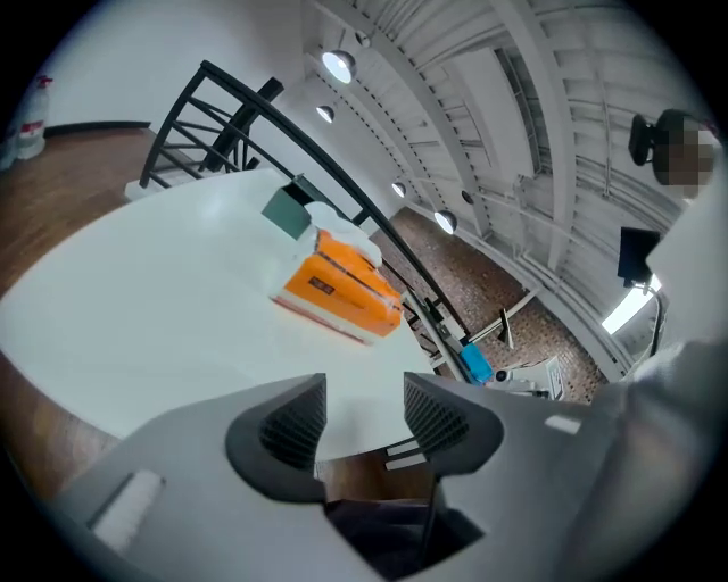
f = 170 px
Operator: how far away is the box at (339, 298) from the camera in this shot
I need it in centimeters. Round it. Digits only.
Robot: 17
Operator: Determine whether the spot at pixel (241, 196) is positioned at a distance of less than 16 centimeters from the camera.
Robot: no
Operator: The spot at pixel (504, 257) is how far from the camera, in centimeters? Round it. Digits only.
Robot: 292
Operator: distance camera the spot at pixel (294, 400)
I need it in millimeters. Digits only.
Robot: 60
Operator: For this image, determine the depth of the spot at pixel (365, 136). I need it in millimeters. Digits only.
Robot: 3968
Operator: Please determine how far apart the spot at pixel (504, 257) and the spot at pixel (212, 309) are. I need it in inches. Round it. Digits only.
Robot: 164
